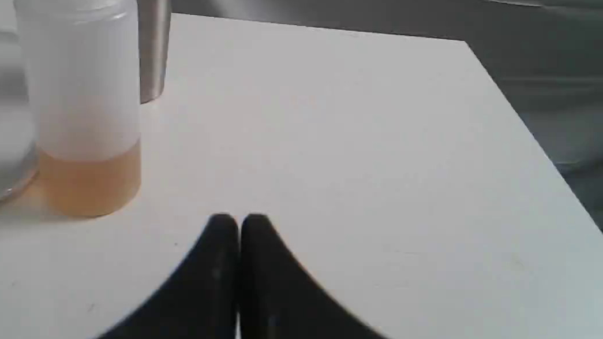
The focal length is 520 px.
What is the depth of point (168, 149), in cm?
44.2
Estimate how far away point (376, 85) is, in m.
0.59
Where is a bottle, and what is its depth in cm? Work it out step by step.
Location: (75, 6)
Opposite edges: (28, 87), (138, 72)
Apparent span = √((138 - 28)² + (87 - 72)²) = 111 px
Actual span ≈ 6.6 cm
Depth = focal length × actual span / apparent span = 520 × 6.6 / 111 = 30.9 cm
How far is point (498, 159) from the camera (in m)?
0.49
